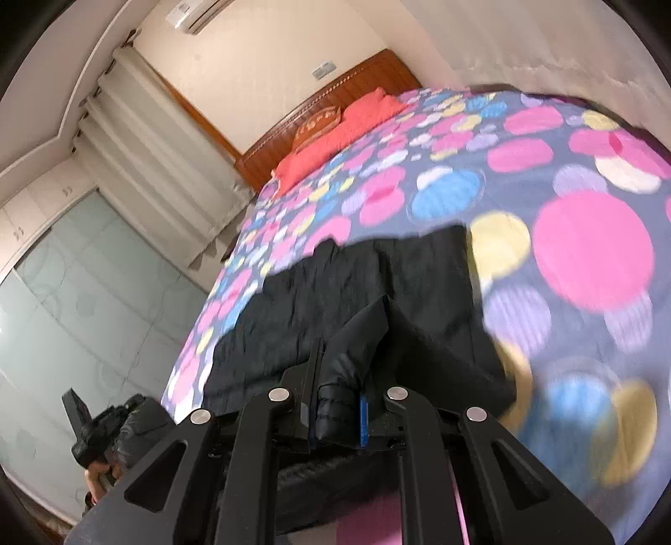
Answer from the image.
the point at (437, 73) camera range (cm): 89.7
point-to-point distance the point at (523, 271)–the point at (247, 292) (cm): 70.4
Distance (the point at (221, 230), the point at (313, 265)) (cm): 187.5
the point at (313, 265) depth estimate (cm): 49.0
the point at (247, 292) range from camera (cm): 74.5
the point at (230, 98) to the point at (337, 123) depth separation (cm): 18.8
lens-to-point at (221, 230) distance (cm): 203.7
